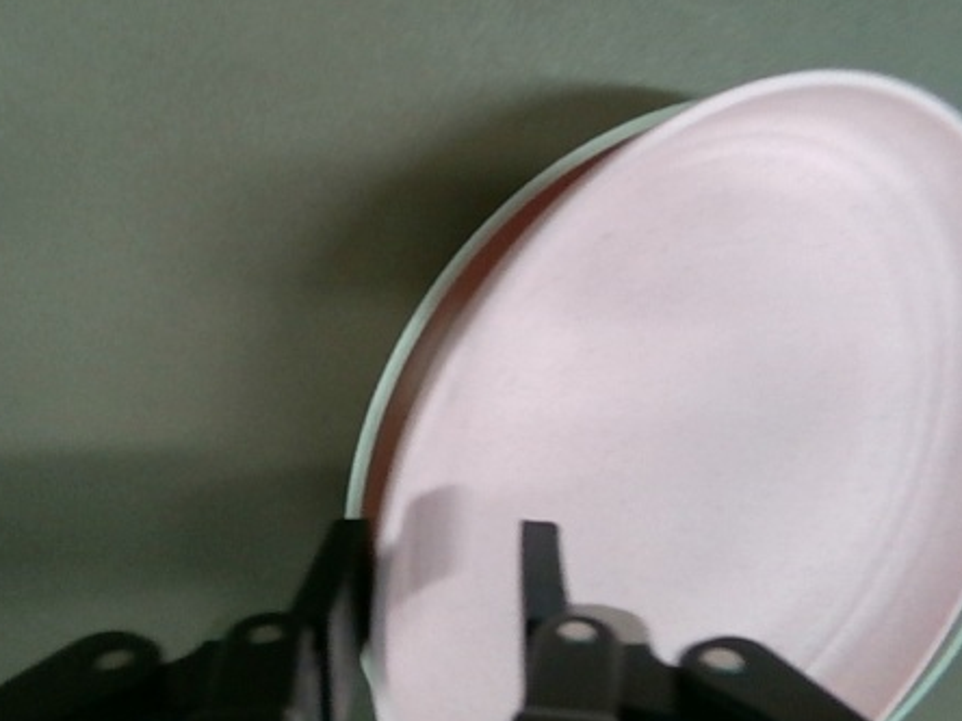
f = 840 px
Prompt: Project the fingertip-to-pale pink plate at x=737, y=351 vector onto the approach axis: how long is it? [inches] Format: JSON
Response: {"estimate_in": 1.8}

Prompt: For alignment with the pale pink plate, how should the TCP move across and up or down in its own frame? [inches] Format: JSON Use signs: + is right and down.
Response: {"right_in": 2.7, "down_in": -1.7}

